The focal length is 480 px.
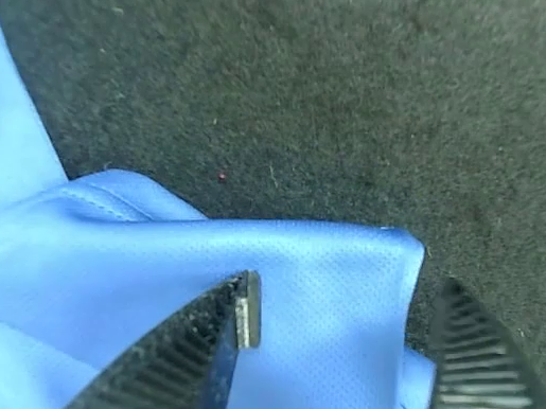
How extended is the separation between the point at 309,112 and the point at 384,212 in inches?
1.51

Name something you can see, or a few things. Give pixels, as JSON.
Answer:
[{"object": "blue shirt", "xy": [286, 271]}]

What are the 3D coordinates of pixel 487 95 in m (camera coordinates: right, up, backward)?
(0.060, 0.031, -0.135)

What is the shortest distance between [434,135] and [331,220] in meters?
0.040

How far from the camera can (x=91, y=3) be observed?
135 millimetres

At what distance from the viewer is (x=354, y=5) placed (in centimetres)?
13.1

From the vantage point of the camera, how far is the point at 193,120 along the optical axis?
0.468ft

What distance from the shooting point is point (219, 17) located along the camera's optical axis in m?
0.134

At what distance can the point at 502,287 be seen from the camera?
0.151m

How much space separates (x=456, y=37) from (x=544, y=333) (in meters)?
0.099

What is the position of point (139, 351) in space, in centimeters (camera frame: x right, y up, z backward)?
(-2.7, -3.0, -9.8)

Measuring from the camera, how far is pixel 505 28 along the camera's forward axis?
129mm

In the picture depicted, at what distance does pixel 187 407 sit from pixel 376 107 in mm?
94

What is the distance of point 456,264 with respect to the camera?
149mm

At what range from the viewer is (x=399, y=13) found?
0.130 metres

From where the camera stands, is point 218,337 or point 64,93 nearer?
point 218,337
